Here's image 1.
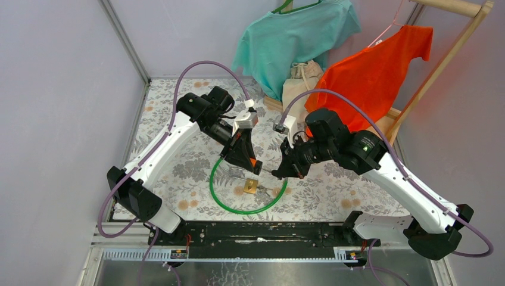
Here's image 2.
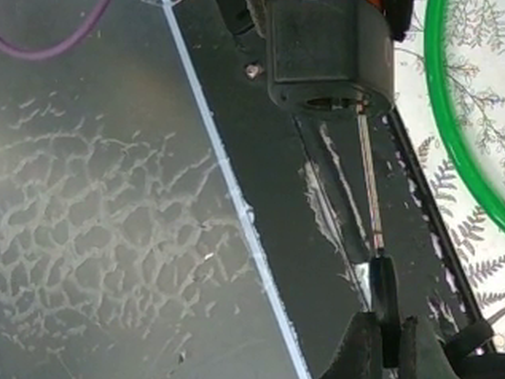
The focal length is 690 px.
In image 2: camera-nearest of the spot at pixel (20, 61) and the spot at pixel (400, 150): spot at pixel (400, 150)
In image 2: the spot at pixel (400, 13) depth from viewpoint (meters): 0.137
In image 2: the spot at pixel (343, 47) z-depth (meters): 0.121
